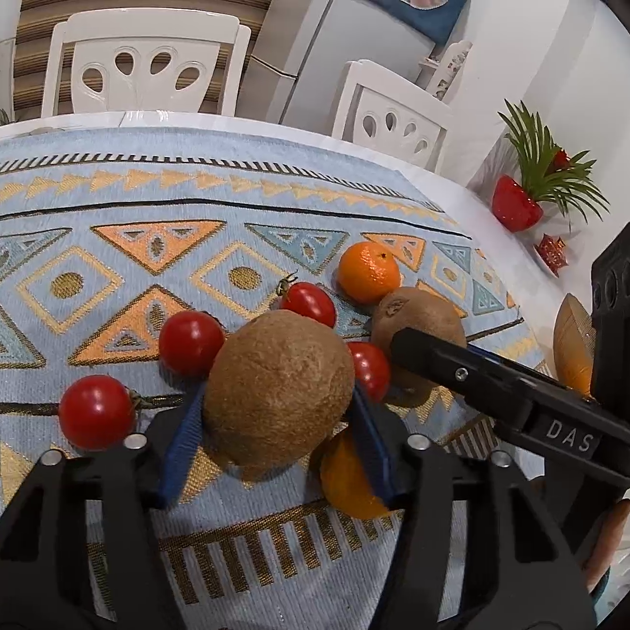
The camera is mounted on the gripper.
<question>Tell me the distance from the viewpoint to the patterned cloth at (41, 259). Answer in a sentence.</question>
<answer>The estimated depth of the patterned cloth at (41, 259) from the camera is 0.129 m.</answer>
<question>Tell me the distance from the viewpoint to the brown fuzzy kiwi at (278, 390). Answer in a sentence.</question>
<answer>The estimated depth of the brown fuzzy kiwi at (278, 390) from the camera is 0.089 m.</answer>
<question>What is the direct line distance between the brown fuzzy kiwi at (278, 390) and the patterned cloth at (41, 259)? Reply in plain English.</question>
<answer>Straight-line distance, the brown fuzzy kiwi at (278, 390) to the patterned cloth at (41, 259): 0.148 m.</answer>
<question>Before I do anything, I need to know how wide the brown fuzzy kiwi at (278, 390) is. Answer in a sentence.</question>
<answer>The real width of the brown fuzzy kiwi at (278, 390) is roughly 0.047 m.</answer>
